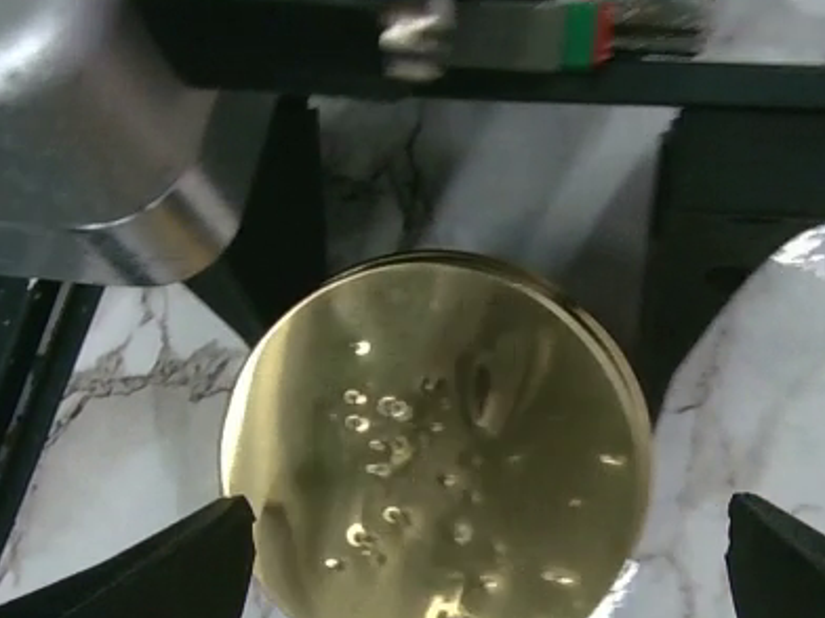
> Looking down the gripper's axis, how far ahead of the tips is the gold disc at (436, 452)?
About 1.2 centimeters along the axis.
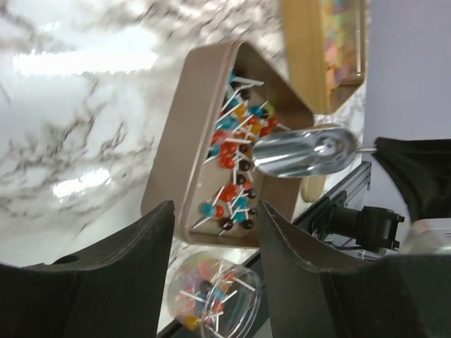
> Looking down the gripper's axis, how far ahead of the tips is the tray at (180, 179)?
About 5.7 centimeters along the axis.
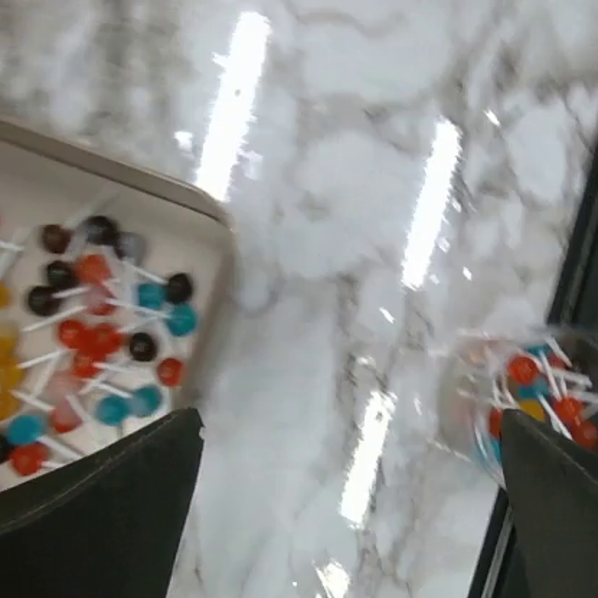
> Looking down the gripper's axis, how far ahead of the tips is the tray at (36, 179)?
About 14.7 centimeters along the axis.
